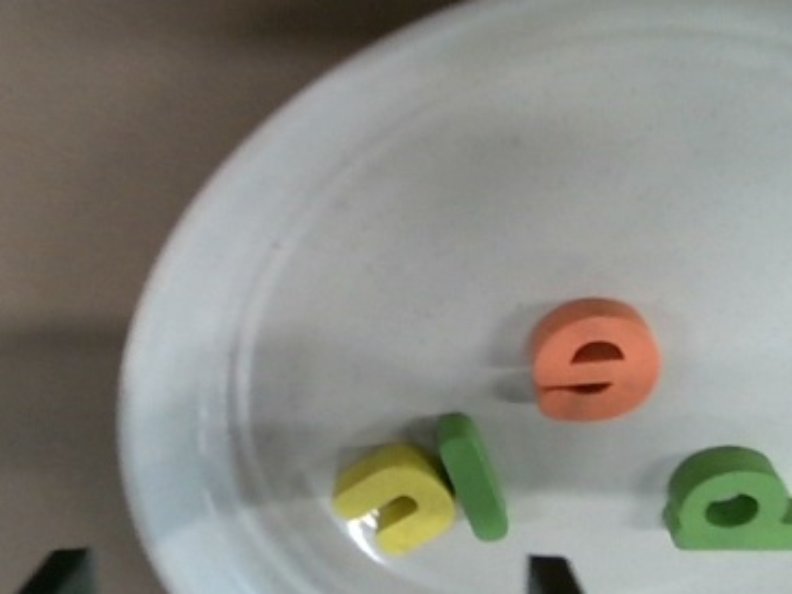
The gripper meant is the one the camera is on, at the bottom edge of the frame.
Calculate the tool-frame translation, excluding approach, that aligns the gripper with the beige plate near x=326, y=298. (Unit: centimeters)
right by 0.2 and up by 5.4
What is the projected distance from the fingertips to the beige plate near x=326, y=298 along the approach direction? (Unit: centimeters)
1.4
